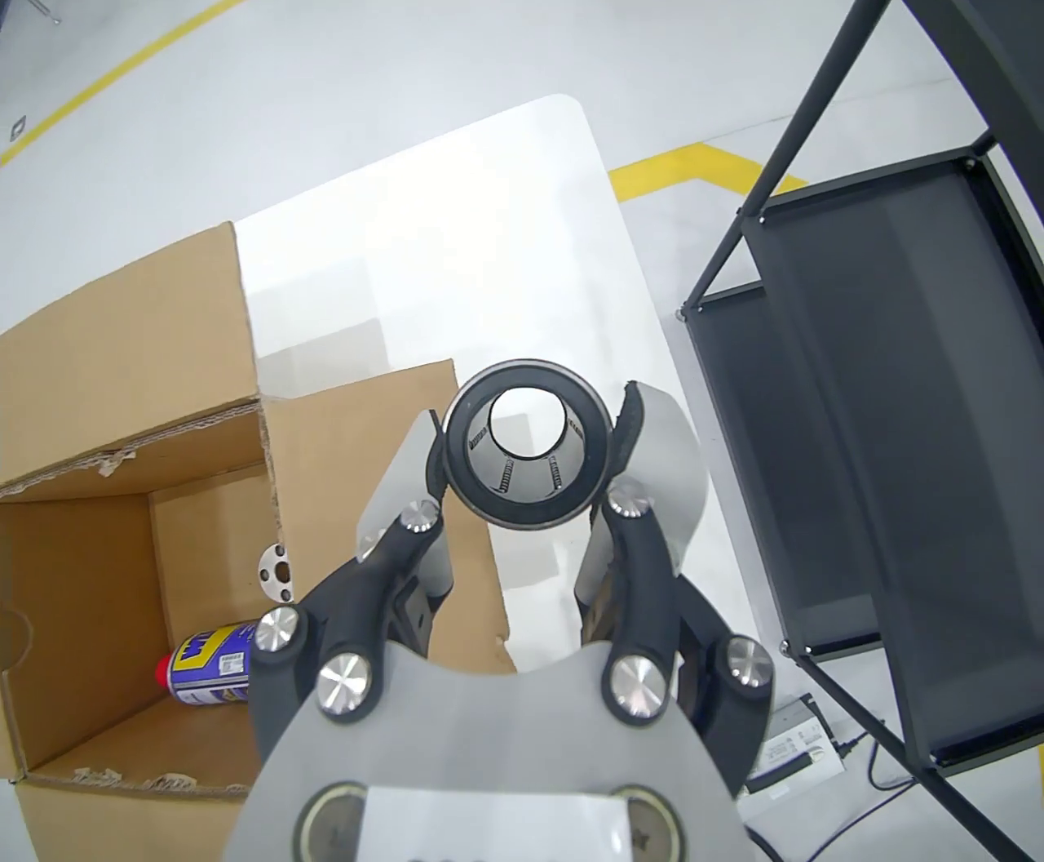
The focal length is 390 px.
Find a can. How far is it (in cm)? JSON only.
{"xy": [208, 668], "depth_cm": 32.0}
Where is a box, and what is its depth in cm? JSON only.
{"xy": [114, 753], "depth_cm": 27.6}
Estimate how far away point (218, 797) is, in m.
0.216
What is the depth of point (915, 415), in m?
0.474
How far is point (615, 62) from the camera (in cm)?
107.8
